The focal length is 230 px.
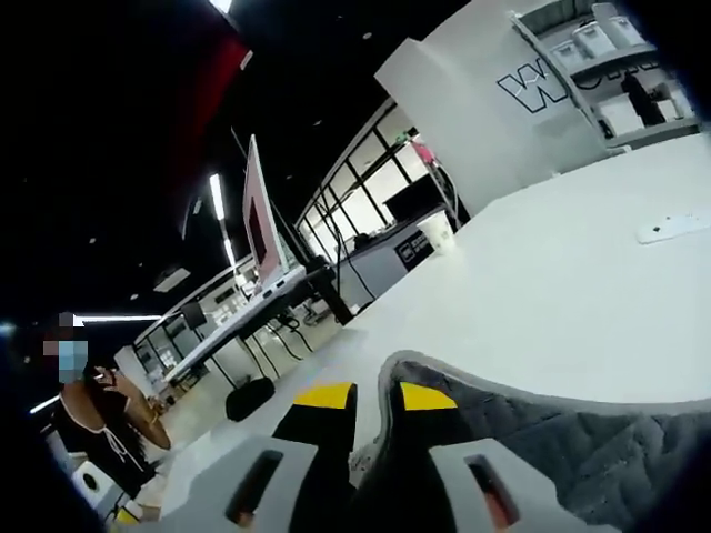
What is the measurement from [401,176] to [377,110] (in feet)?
3.945

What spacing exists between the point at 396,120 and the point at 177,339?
22.567 ft

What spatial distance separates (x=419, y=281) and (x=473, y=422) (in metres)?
0.337

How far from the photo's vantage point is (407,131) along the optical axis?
2946mm

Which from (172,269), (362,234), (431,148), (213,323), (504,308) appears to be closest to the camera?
(504,308)

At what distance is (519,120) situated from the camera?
1507mm

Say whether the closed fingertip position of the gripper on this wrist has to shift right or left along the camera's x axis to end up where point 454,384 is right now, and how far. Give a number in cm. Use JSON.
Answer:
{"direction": "right", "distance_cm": 4.2}

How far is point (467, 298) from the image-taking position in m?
0.261

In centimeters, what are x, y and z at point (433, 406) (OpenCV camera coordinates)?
(2.6, 5.2, 8.2)

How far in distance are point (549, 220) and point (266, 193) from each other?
458 millimetres

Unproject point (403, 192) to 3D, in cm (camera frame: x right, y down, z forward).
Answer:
(51.5, -128.2, 333.2)

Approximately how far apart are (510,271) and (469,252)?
0.163 m

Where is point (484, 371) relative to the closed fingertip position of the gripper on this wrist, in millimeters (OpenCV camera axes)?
(71, 11, 16)

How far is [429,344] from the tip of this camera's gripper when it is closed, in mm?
105

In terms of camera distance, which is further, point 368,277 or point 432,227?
point 368,277

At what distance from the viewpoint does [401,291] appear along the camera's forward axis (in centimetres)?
43.2

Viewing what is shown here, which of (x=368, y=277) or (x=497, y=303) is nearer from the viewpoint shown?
(x=497, y=303)

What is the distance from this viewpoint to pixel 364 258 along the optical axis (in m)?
2.323

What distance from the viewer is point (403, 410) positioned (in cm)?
8.1

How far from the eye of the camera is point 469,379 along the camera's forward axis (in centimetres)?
13.6

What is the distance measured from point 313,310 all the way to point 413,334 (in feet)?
14.467

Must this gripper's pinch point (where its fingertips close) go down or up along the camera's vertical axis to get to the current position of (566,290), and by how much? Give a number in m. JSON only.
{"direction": "up", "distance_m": 0.044}

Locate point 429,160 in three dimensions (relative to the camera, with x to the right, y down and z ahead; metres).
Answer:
(0.632, -1.242, 2.197)

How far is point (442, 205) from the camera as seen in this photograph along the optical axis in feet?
7.785

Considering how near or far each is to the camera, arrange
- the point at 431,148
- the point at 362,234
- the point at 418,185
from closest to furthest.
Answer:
the point at 431,148, the point at 362,234, the point at 418,185

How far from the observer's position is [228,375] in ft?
9.494

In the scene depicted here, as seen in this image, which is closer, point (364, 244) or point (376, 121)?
point (364, 244)
